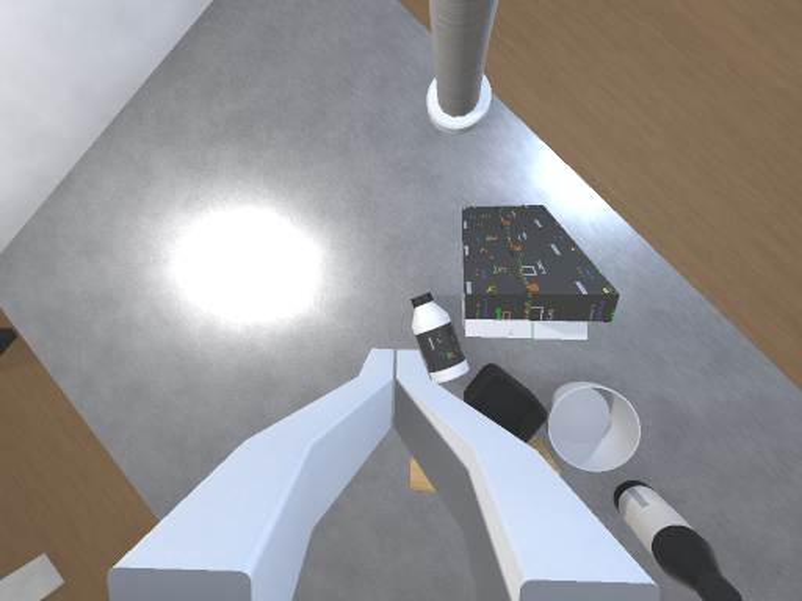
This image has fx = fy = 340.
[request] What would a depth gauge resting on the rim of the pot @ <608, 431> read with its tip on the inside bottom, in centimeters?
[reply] 5.3
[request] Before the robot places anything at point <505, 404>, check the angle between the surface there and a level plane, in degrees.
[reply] 0
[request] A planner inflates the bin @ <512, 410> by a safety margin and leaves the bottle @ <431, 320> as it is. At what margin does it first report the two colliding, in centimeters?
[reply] 1.8
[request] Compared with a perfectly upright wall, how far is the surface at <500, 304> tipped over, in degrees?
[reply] 61
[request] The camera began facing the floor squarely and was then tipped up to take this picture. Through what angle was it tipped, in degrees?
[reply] 9
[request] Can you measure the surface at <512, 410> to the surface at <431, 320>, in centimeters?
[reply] 18.1
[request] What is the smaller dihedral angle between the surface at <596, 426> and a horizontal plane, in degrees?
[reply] 1
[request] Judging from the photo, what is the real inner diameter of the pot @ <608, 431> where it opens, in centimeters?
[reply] 10.2
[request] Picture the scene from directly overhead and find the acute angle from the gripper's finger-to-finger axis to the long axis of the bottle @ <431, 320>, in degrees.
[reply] 67
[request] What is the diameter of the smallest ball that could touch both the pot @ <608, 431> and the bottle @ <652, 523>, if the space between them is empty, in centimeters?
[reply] 5.7
